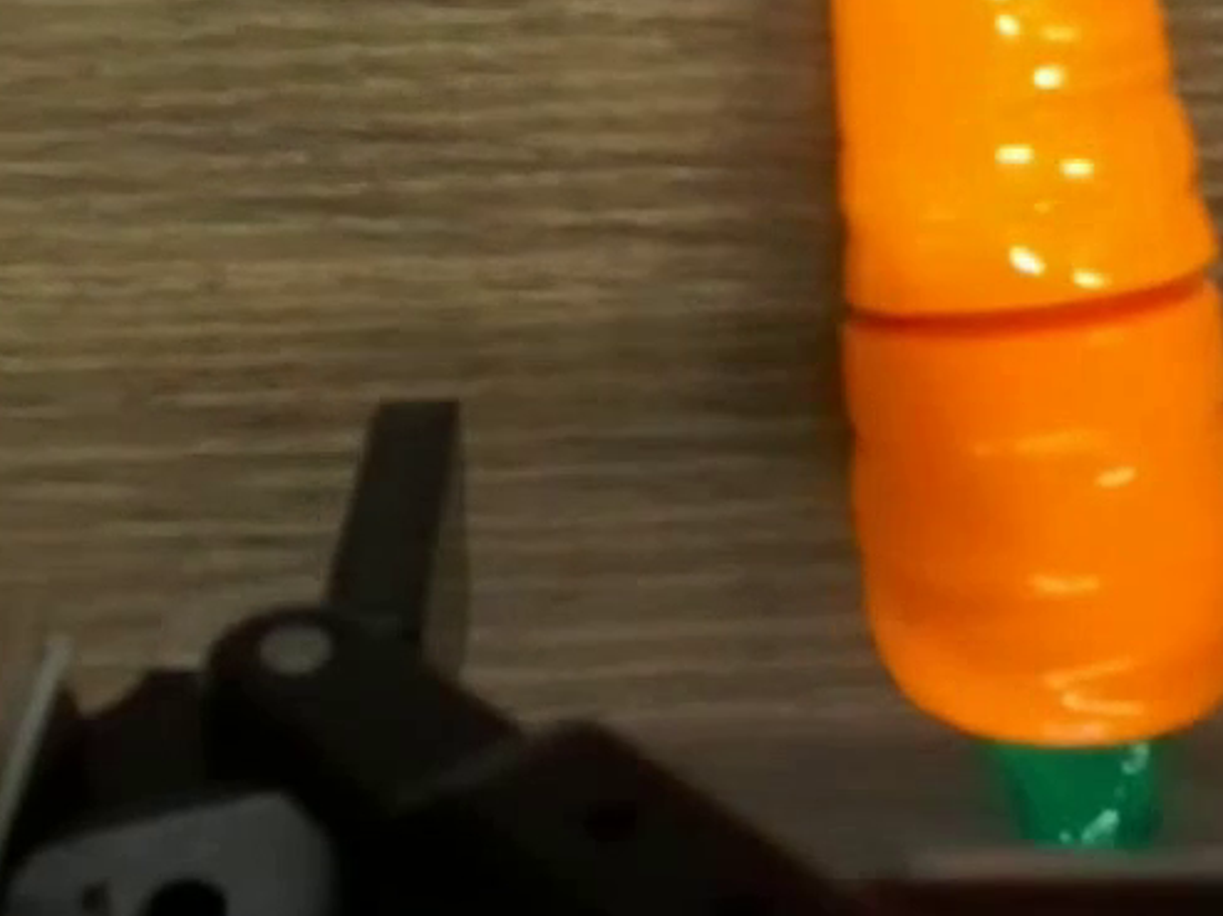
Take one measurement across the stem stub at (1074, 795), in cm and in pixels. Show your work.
Actual size ~ 1.4 cm
Endpoints: (1005, 795), (1172, 795)
Size in the image = 1172 - 1005 = 167 px
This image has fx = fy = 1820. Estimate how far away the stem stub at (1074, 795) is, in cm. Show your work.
Distance from the camera = focal length * actual size / size in the image = 1820 * 1.4 / 167 = 15.3 cm
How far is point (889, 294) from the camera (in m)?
0.153
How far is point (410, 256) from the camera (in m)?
0.183
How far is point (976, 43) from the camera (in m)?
0.148
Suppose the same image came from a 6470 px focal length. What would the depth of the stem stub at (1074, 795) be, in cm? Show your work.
Distance from the camera = focal length * actual size / size in the image = 6470 * 1.4 / 167 = 54.2 cm
